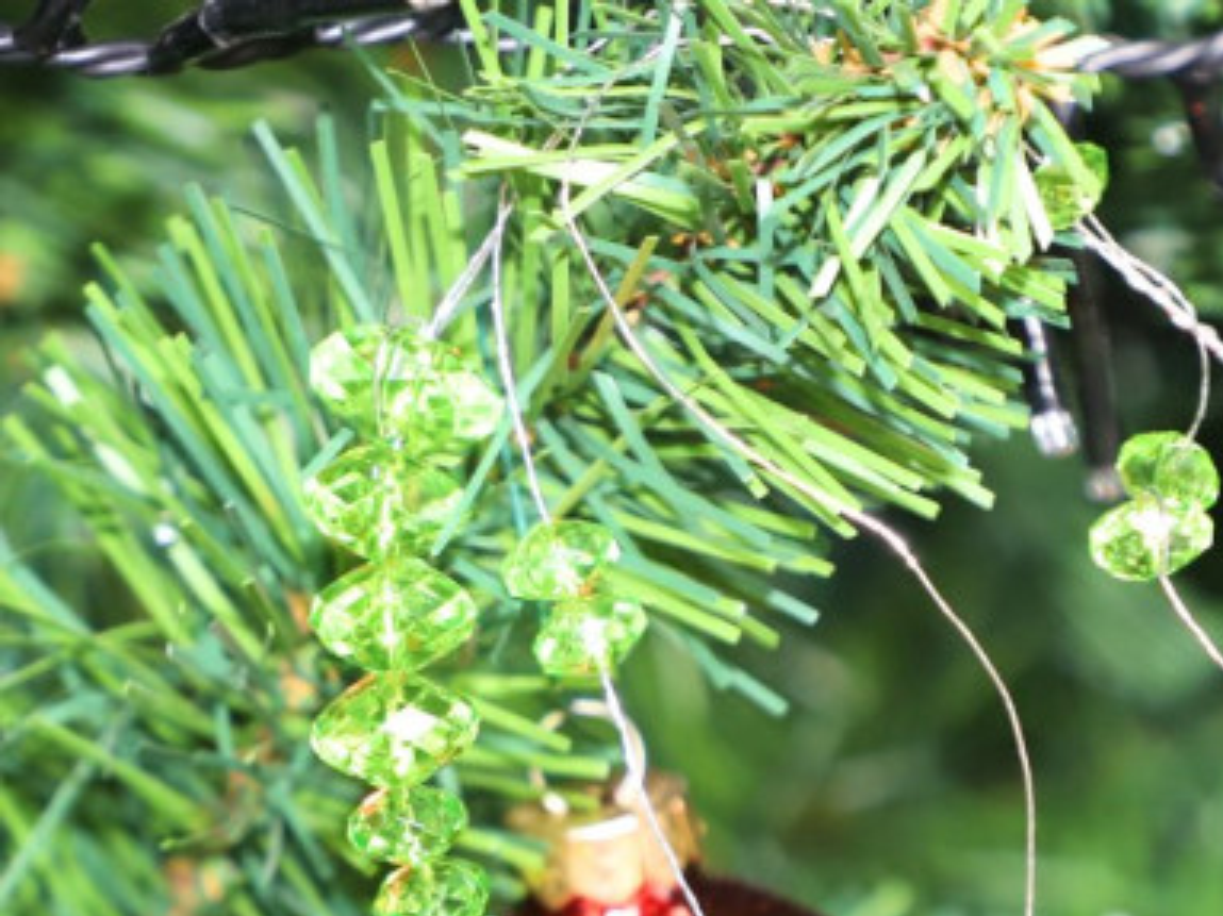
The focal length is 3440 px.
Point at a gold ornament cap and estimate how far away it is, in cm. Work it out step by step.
Location: (611, 840)
Edge pixels: (531, 876), (697, 825)
Apparent size = √((697 − 531)² + (876 − 825)²) = 174 px
True size ≈ 1.2 cm
Distance = focal length × true size / apparent size = 3440 × 1.2 / 174 = 23.7 cm
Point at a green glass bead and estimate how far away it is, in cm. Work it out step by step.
Location: (403, 387)
Edge pixels: (314, 355), (499, 422)
Apparent size = √((499 − 314)² + (422 − 355)²) = 197 px
True size ≈ 1.2 cm
Distance = focal length × true size / apparent size = 3440 × 1.2 / 197 = 21.0 cm
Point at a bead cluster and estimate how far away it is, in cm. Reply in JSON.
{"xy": [419, 815], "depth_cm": 20.9}
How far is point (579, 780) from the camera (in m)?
0.240
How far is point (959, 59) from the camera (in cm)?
20.8
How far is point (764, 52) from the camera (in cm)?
21.4
